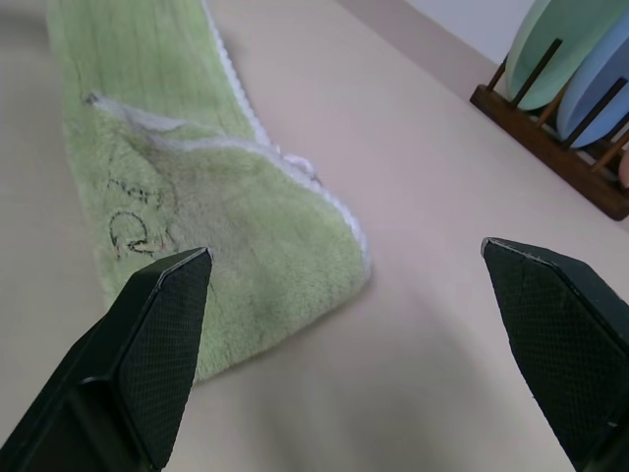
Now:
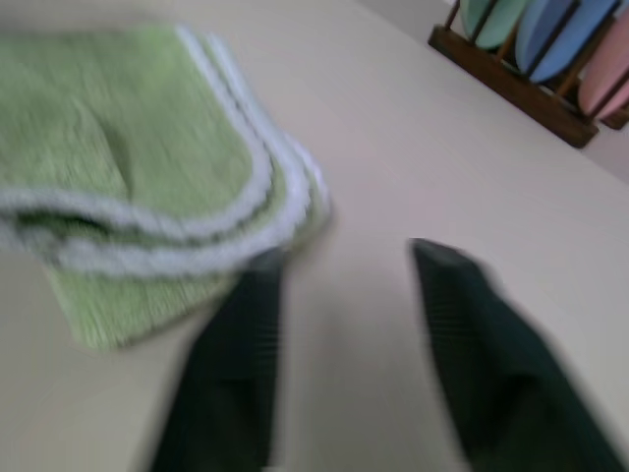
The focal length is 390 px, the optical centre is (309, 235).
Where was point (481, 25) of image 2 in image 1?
[525, 89]
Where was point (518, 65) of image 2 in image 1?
[559, 131]
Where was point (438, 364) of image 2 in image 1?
on the gripper
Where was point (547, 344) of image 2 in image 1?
on the gripper
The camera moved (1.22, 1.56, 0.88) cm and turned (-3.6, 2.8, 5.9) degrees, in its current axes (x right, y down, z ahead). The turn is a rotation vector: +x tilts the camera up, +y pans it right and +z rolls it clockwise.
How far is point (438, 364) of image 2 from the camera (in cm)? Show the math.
Same point in image 1: it moves with the camera, so can't triangulate
Depth ≈ 7.9 cm
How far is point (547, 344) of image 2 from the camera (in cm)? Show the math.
Same point in image 1: it moves with the camera, so can't triangulate
Depth ≈ 6.5 cm
